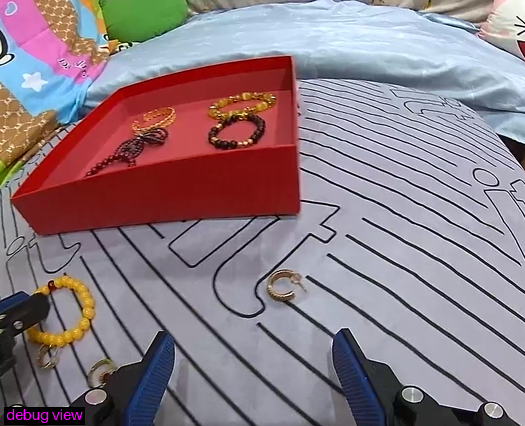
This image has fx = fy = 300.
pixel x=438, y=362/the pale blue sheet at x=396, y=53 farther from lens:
the pale blue sheet at x=396, y=53
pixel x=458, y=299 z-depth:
13.1 centimeters
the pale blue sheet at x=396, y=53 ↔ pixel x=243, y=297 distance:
46.4 centimeters
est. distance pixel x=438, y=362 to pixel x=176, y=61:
55.4 centimeters
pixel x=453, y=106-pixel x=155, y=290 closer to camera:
pixel x=155, y=290
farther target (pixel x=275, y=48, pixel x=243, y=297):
pixel x=275, y=48
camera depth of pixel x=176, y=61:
47.6 centimeters
